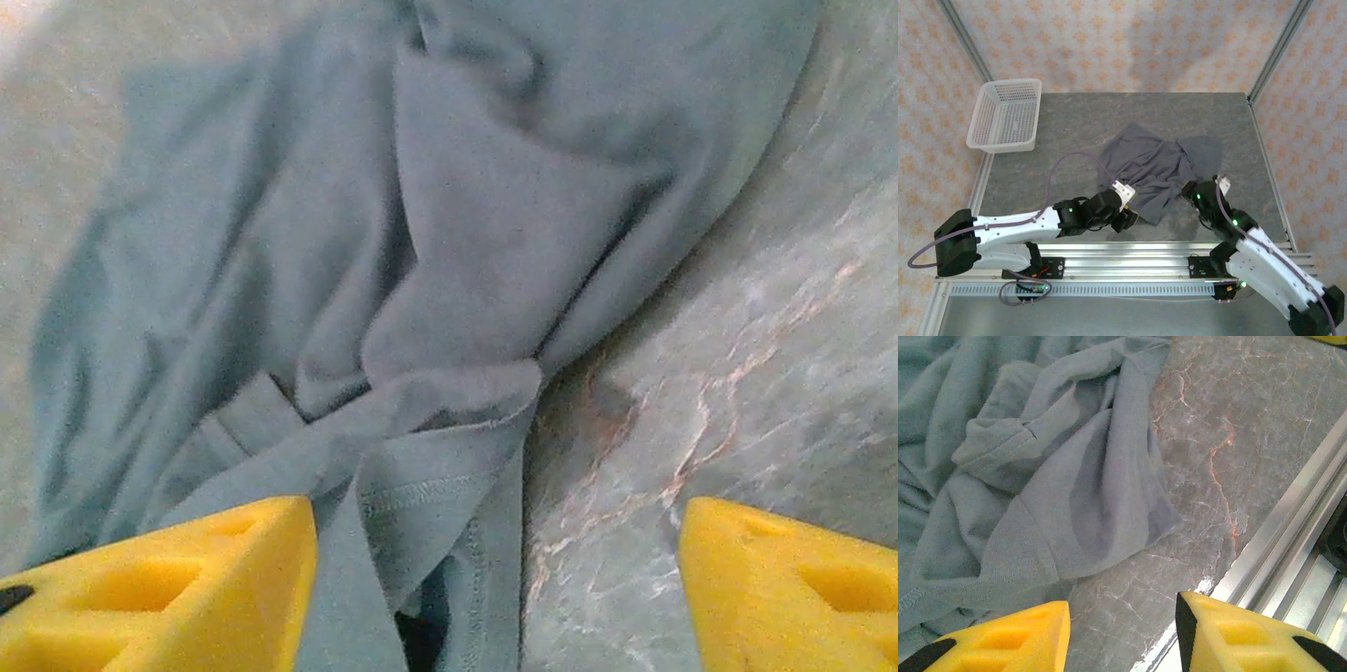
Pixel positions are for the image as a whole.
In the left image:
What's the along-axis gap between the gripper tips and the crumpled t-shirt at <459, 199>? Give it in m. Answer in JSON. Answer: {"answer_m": 0.110}
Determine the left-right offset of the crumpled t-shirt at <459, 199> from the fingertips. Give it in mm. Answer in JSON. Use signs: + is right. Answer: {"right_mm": -11}
